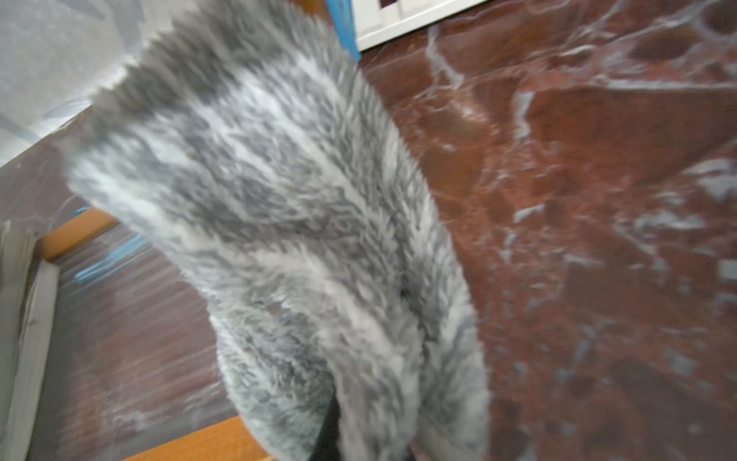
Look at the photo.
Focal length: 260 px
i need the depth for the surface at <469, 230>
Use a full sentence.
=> The z-distance from the camera to the surface at <469, 230> is 13.6 cm.
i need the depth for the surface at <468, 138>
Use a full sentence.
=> The z-distance from the camera to the surface at <468, 138> is 15.2 cm.
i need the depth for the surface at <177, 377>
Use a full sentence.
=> The z-distance from the camera to the surface at <177, 377> is 16.1 cm.
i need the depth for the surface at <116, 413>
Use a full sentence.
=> The z-distance from the camera to the surface at <116, 413> is 16.6 cm.
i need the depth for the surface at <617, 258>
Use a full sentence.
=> The z-distance from the camera to the surface at <617, 258> is 11.4 cm.
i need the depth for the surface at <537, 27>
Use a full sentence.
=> The z-distance from the camera to the surface at <537, 27> is 16.0 cm.
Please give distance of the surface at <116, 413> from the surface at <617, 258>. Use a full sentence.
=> The distance of the surface at <116, 413> from the surface at <617, 258> is about 29.2 cm.
